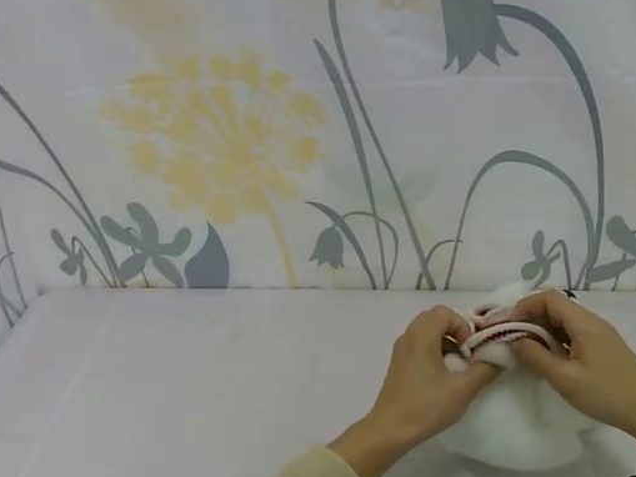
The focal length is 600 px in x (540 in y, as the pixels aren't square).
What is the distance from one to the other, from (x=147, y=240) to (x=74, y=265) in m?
0.128

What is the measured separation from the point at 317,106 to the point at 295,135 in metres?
0.049

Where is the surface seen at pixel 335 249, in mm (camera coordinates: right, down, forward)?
(23, 15, 759)

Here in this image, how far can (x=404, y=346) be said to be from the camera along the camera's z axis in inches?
20.01

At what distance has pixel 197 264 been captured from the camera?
0.814 metres

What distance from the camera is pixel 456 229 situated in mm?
714

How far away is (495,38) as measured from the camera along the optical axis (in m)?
0.559

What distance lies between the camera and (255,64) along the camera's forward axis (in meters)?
0.609

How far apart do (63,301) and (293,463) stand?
0.533m

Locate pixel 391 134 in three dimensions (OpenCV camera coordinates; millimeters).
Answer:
(79, -124, 638)

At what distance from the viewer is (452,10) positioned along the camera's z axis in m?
0.545

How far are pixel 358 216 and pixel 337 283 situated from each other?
13.0cm

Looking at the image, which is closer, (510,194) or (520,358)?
(520,358)

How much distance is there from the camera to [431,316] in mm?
522

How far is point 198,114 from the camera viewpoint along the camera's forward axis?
26.24 inches

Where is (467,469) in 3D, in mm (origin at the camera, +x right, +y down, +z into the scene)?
(134, 229, 562)

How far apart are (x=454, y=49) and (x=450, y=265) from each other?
30.2cm

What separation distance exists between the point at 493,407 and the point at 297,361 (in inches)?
9.45

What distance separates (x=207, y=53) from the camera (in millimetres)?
609
